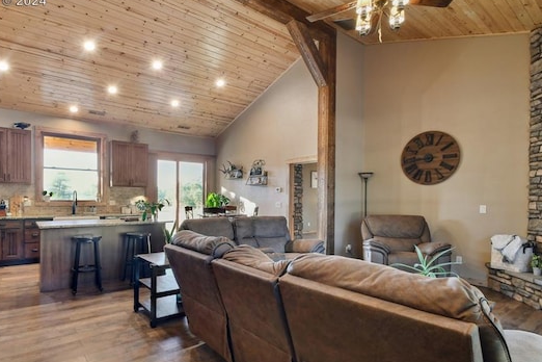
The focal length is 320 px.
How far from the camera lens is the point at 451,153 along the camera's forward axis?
205 inches

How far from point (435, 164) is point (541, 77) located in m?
1.64

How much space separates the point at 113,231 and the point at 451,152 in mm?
5272

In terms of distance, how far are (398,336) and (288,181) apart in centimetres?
565

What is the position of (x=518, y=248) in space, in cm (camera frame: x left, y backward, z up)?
(-314, -431, -86)

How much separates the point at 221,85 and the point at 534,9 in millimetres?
5048

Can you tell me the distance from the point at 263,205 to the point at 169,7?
14.0ft

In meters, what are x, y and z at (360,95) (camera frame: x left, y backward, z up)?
(-1.60, -6.03, 1.54)

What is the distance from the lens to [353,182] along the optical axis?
5846mm

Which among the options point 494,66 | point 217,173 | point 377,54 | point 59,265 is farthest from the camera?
point 217,173

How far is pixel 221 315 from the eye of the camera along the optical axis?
7.33 feet

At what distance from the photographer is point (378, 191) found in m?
5.87

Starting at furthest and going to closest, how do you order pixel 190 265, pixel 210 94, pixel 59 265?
1. pixel 210 94
2. pixel 59 265
3. pixel 190 265

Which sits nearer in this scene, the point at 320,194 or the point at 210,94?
the point at 320,194

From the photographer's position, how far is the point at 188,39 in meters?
5.43

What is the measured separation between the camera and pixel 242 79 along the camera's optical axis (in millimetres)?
6868

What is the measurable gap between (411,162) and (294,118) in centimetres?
241

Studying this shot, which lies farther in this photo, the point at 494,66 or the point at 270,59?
the point at 270,59

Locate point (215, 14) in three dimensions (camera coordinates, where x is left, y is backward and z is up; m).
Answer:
(0.86, -5.03, 2.56)

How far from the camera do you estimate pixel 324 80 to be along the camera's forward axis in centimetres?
545

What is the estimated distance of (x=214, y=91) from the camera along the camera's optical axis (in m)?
7.06

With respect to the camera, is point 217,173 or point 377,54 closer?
point 377,54

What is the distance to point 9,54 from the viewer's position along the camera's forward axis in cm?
487
